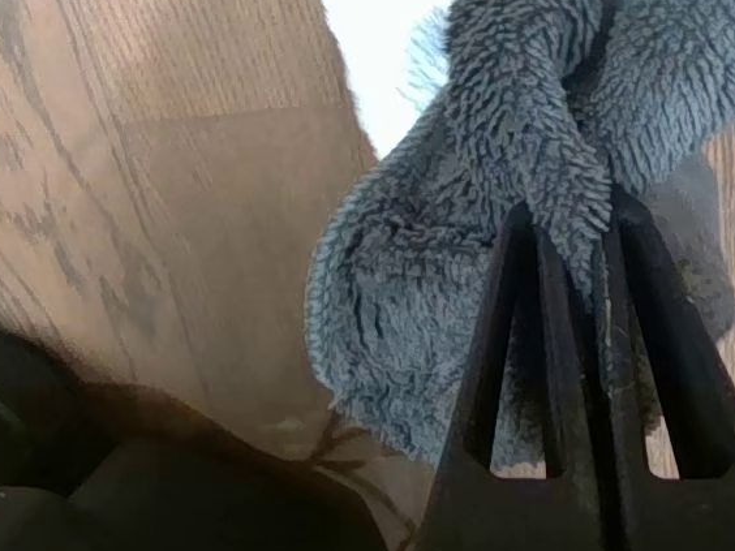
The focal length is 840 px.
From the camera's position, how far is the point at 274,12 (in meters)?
0.432

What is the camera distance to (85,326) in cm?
54.7

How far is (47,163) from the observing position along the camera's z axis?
1.630ft

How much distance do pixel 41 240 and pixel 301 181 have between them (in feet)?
0.529

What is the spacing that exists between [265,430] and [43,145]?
21.8 cm

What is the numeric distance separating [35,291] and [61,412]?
0.077 meters

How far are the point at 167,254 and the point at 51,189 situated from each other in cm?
7.2

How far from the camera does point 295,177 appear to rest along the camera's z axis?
47.6 cm

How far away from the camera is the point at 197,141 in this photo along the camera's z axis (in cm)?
47.5

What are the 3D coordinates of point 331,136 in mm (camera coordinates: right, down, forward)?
(-18, -75, 460)

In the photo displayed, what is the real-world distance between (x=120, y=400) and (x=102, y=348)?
40 mm

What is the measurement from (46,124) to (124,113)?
0.045 m

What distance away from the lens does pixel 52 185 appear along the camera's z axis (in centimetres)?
50.3

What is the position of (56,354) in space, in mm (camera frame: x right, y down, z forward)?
(-190, 49, 563)

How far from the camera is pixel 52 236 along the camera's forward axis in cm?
51.9

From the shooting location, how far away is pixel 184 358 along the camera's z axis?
21.59 inches

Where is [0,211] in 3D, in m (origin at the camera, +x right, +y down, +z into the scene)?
(-0.206, -0.037, 0.517)

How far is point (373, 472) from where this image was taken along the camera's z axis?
1.893ft
